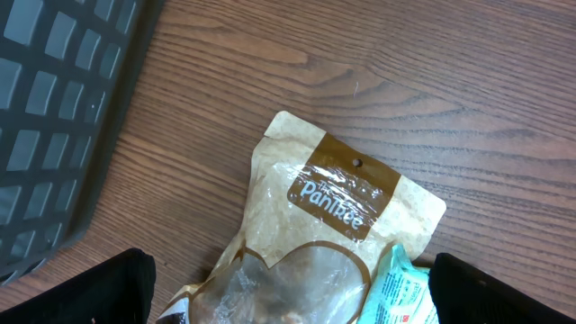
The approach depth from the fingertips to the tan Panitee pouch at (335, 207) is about 114 millimetres.
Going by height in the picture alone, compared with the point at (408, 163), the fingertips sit lower.
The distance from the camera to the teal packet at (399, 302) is 204 millimetres.
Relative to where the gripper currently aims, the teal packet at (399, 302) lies 78 millimetres to the right and 107 millimetres down.
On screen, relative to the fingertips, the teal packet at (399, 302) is lower.
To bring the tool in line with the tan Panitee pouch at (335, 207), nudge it right.
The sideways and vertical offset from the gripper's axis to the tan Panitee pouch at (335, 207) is 36 millimetres to the right and 57 millimetres down.
